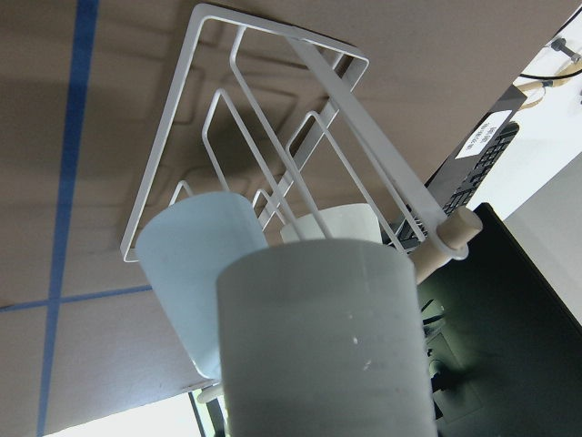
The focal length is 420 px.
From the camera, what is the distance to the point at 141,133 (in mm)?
285

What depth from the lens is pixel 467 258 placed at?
24.07 inches

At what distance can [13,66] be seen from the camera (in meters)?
0.22

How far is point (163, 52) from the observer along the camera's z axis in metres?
0.25

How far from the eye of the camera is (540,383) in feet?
1.75

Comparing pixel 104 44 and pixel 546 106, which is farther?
pixel 546 106

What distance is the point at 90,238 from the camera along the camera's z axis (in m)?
0.35

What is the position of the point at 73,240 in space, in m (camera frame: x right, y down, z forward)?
(-0.176, 0.019, 0.338)

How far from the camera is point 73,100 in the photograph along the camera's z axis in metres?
0.25

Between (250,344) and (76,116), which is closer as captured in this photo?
(250,344)

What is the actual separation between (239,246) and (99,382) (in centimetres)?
47.8

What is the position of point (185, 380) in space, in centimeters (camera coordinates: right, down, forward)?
(-18.3, 28.1, 72.4)

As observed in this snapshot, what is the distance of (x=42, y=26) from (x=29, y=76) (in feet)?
0.10

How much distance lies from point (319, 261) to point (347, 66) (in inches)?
9.66

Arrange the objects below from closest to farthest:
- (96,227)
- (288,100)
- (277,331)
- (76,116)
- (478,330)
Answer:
1. (277,331)
2. (76,116)
3. (288,100)
4. (96,227)
5. (478,330)

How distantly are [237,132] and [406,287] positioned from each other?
22.6 centimetres

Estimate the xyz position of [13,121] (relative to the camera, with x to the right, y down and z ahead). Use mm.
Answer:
(-160, -55, 240)

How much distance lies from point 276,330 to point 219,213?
0.13 m

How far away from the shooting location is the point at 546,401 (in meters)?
0.53

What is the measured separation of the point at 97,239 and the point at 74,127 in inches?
4.72

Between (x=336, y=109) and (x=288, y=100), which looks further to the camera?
(x=336, y=109)

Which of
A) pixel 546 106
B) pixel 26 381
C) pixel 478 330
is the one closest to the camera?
pixel 26 381

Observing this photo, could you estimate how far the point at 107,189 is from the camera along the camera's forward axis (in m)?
0.31
